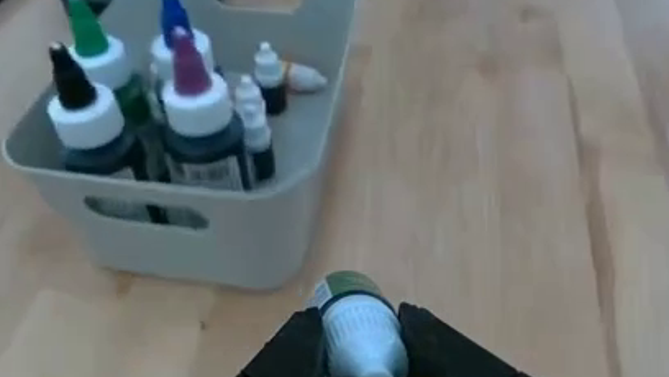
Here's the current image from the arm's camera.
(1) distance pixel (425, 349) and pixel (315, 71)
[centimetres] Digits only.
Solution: 30.2
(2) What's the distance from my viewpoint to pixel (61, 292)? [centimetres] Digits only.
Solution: 26.9
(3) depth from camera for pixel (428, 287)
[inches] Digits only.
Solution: 10.7
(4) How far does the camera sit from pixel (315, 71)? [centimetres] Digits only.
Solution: 36.5
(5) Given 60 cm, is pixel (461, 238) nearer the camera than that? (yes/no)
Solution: yes
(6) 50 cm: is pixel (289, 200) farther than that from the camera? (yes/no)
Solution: no
